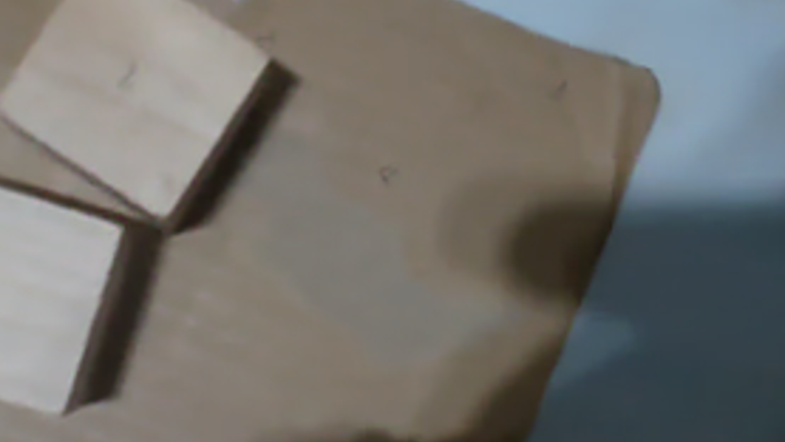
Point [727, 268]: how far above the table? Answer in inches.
It's 0.0 in up.
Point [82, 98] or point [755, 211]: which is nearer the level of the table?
It's point [755, 211].
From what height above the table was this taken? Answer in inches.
It's 14.1 in up.
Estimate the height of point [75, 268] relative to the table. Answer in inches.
Its height is 2.1 in.
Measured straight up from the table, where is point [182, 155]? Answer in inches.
Its height is 2.1 in.
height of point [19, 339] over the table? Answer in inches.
Its height is 2.1 in.
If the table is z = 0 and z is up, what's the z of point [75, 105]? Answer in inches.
Its height is 2.2 in.
